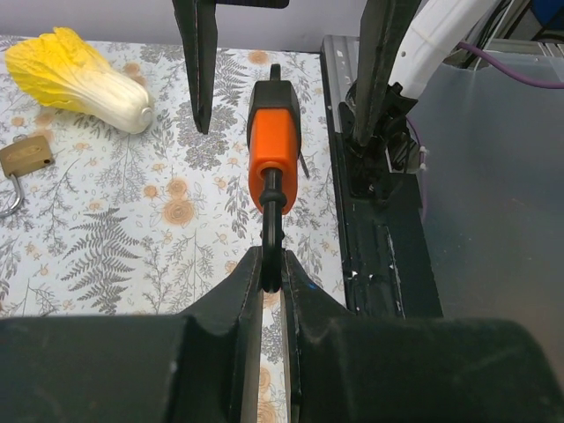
Operator: What is the true 3D distance from the spot at pixel (133, 103) to the spot at pixel (27, 99) (centimetres)? Round it.
Robot: Close to 23 cm.
Operator: Compare the depth of the spot at pixel (560, 318) and the spot at pixel (27, 99). Which is farther?
Robot: The spot at pixel (27, 99), by depth.
Operator: How far away does the spot at pixel (133, 103) sit from the point where this was shot (centimetres)? Round it.
Robot: Somewhere near 51 cm.
Operator: How much farther from the viewer is the spot at pixel (174, 82) than the spot at pixel (92, 69) (centimetres)? Round it.
Robot: Close to 11 cm.
Operator: Compute the depth of the spot at pixel (515, 213) in camera coordinates. (in centimetres) Round it.
Robot: 55 cm.
Operator: what is distance of the spot at pixel (276, 382) to the camera
(in centimetres) Round it.
Robot: The camera is 41 cm from the spot at pixel (276, 382).
Operator: dist the spot at pixel (276, 382) to the spot at pixel (92, 69) (centimetres)? Round it.
Robot: The distance is about 51 cm.
